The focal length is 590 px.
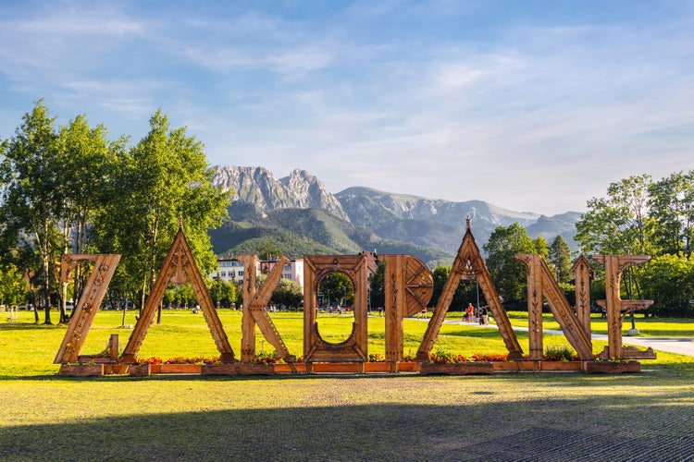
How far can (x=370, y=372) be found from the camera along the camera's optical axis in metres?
18.2

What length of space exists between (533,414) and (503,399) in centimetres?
181

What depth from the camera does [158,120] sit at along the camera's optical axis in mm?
52000

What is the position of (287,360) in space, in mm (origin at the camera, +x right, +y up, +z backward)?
(-1829, -3983, -18031)

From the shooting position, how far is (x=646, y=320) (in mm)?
64750

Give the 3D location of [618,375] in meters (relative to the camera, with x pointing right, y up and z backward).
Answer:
(8.23, -4.39, -17.83)

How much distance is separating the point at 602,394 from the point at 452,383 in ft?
12.6

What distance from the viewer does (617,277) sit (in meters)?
18.8

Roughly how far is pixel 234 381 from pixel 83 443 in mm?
7622

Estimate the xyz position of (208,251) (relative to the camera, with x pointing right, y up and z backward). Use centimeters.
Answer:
(-1199, -180, -5100)

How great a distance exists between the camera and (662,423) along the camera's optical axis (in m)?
10.4

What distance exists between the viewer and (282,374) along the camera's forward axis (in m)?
17.9

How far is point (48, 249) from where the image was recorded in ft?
167

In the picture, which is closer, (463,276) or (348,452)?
(348,452)

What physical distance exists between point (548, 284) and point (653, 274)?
52.8 m

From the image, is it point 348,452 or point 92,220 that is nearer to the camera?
point 348,452

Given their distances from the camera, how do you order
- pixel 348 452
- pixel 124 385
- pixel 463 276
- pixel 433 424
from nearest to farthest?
pixel 348 452 → pixel 433 424 → pixel 124 385 → pixel 463 276

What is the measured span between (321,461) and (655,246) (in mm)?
80178

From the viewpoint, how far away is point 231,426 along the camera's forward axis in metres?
10.5

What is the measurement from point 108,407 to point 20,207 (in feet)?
138

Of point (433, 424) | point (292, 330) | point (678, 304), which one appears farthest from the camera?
point (678, 304)

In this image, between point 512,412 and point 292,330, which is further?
point 292,330

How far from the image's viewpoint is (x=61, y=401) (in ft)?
43.0
